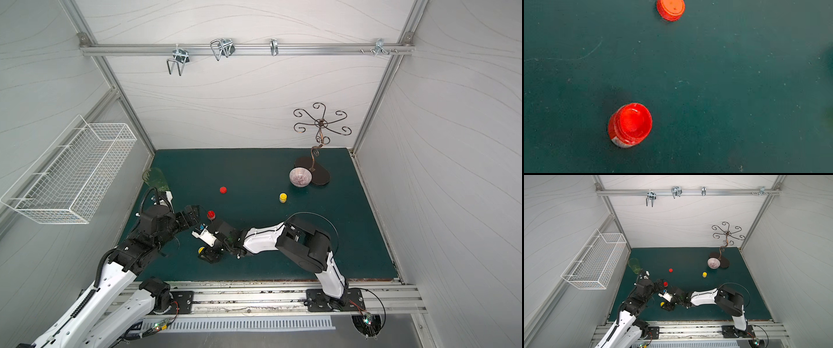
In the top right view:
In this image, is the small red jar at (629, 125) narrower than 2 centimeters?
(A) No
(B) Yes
(A) No
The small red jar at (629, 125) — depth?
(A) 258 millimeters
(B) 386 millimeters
(A) 258 millimeters
